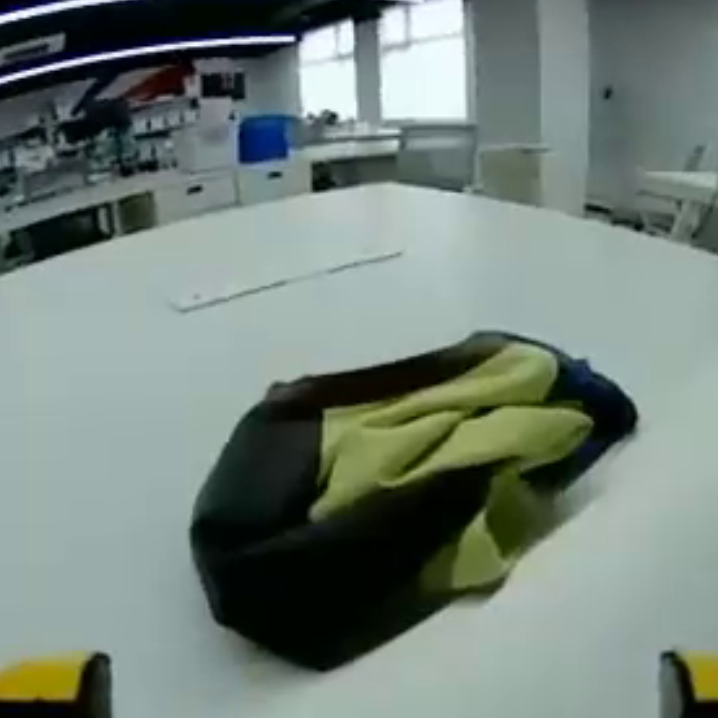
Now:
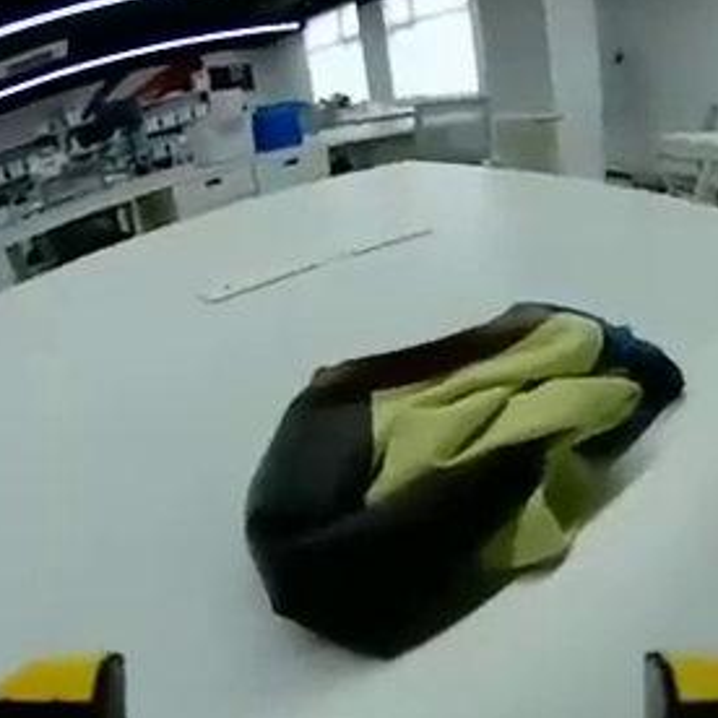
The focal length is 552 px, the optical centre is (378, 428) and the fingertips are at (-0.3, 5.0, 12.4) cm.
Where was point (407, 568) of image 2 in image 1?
[346, 584]
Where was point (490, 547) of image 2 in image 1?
[429, 568]
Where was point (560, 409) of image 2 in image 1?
[508, 437]
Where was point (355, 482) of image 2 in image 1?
[301, 497]
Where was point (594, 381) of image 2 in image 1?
[545, 411]
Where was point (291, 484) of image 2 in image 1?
[239, 495]
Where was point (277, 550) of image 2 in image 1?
[220, 559]
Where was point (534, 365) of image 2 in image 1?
[486, 392]
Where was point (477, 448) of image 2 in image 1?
[422, 470]
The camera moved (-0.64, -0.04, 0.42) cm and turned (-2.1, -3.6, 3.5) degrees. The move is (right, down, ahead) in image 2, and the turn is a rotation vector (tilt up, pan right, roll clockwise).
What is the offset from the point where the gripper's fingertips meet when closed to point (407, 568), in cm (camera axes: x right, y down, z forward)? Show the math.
Match in image 1: (346, 584)
Lens distortion: small
With the camera's turn undone = (346, 584) rotated by (2.1, 3.6, -3.5) degrees = (390, 563)
Parallax in x = 390 − 407 = -17 px
Pixels from centre = 390 − 378 = 12 px
Depth = (focal length × move right − pixels from centre × move ahead) / parallax = (552 × (-0.64) − 12 × 0.42) / (-17) = (-353.28 − 5.04) / (-17) = -358.32 / (-17) = 21.1 cm
Right of the camera = (x − centre x) × depth / focal length = (407 − 378) × 21.1 / 552 = 1.1 cm
Down from the camera = (y − centre y) × depth / focal length = (568 − 428) × 21.1 / 552 = 5.4 cm
Offset = (right, down, depth) − fingertips = (1.1, 5.4, 21.1) − (-0.3, 5.0, 12.4) = (1.4, 0.4, 8.7) cm
Is that point where the fingertips would close? no
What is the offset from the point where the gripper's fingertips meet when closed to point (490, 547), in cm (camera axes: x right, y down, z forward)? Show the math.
Match in image 1: (429, 568)
Lens distortion: too large to triangulate
Depth by eye ≈ 21.8 cm
Right of the camera = (x − centre x) × depth / focal length = (490 − 378) × 21.8 / 552 = 4.4 cm
Down from the camera = (y − centre y) × depth / focal length = (547 − 428) × 21.8 / 552 = 4.7 cm
Offset = (right, down, depth) − fingertips = (4.4, 4.7, 21.8) − (-0.3, 5.0, 12.4) = (4.7, -0.3, 9.4) cm
Is that point where the fingertips would close? no
